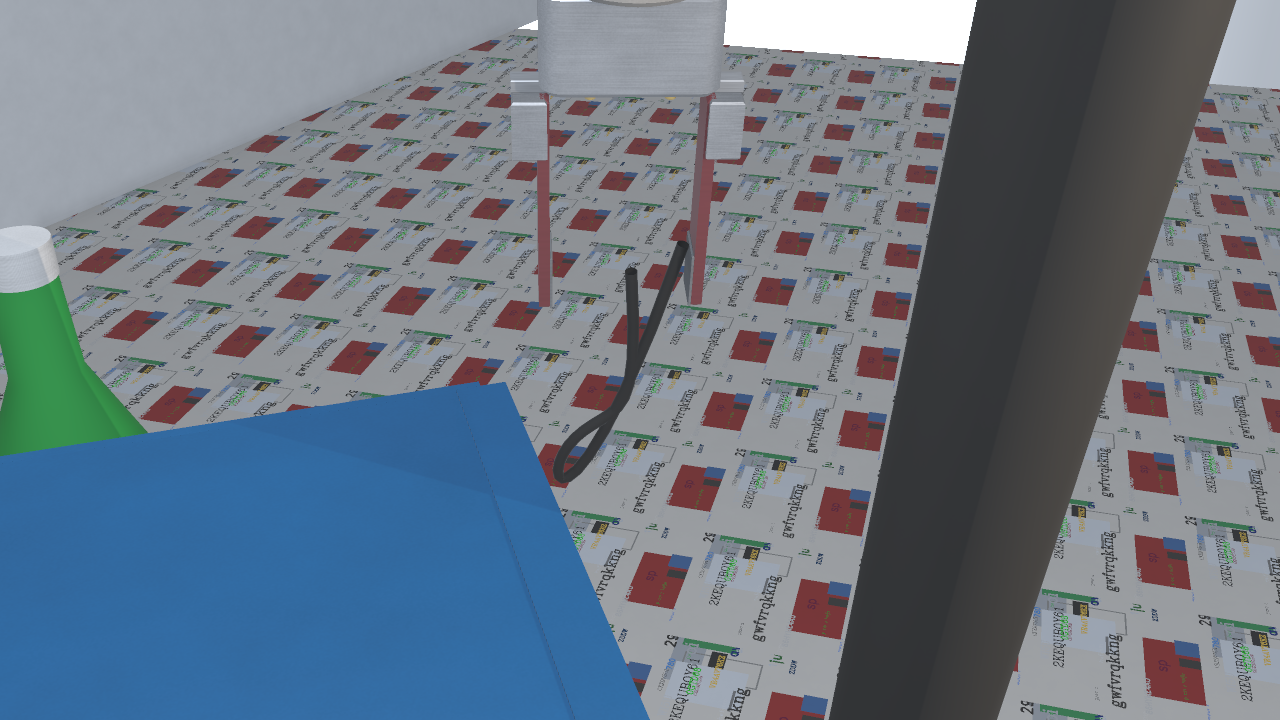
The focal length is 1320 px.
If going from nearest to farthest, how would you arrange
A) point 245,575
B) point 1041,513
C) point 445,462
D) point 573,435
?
point 1041,513 → point 245,575 → point 445,462 → point 573,435

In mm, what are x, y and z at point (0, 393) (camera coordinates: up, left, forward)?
(-71, 1353, 2796)

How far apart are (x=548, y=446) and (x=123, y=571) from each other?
90.12 inches

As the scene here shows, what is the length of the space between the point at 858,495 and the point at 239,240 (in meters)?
1.837

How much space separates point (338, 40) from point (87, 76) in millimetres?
956

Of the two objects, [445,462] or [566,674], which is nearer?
[566,674]

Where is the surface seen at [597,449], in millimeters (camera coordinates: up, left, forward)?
(-48, 23, 711)

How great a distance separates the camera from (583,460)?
28.18 inches

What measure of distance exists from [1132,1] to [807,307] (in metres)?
2.921

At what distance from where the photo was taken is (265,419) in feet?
1.308

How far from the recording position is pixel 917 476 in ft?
0.995

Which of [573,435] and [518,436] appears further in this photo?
[573,435]

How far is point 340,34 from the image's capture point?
4.281 m

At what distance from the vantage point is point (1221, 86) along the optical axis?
177.32 inches

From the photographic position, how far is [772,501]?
2.465 metres

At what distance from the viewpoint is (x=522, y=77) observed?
0.565 meters

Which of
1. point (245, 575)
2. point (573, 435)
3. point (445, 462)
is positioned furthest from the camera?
point (573, 435)

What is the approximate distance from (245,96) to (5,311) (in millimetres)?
3653

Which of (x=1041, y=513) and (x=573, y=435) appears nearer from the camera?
(x=1041, y=513)

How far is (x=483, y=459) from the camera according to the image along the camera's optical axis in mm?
379

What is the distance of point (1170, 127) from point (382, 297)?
301.8 centimetres

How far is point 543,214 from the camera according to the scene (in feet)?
1.969

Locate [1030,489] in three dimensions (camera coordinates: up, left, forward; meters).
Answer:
(-0.029, -0.087, 0.293)
